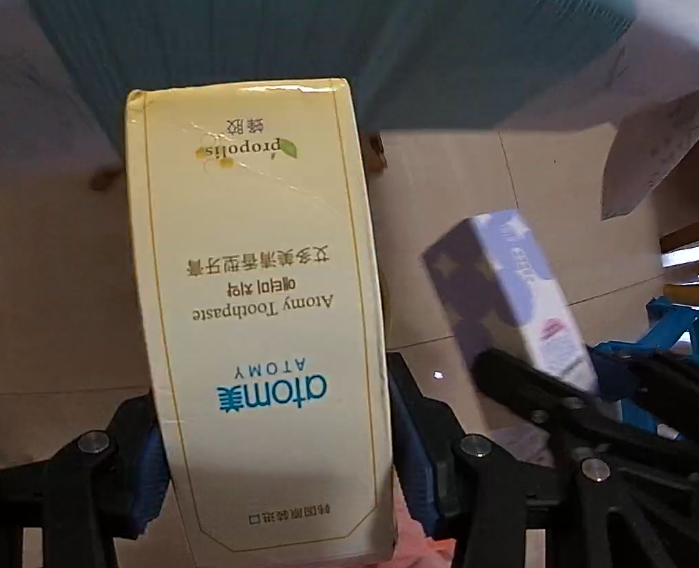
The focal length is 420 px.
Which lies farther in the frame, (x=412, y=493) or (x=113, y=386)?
(x=113, y=386)

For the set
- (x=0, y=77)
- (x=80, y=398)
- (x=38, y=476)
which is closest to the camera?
(x=38, y=476)

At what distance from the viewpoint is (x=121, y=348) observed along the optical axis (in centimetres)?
64.7

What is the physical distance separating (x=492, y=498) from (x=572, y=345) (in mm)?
97

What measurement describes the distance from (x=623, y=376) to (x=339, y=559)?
128mm

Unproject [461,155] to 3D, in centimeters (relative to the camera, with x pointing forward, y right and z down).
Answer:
(82.8, 23.7, -25.8)

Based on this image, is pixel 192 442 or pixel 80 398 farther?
pixel 80 398

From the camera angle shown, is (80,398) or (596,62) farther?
(80,398)

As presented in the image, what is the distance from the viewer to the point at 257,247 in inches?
2.95

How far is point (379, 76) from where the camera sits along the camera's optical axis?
0.147 meters

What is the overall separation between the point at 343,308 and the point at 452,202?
0.779 meters

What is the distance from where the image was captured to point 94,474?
0.062m

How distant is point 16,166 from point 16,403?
2.249 feet

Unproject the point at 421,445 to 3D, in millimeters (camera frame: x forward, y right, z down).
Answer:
(80, 15, 32)

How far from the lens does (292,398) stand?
0.077 m

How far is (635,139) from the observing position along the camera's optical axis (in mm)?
312

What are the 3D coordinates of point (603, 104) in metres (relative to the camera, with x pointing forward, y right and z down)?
(0.201, 0.154, -0.099)

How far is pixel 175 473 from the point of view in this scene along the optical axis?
0.076 meters

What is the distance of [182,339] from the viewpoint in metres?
0.072

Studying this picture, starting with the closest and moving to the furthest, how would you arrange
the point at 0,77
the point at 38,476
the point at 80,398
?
the point at 38,476, the point at 0,77, the point at 80,398

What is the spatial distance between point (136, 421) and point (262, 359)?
1.26 inches

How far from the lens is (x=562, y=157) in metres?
0.912

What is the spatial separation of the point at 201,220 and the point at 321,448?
0.049m
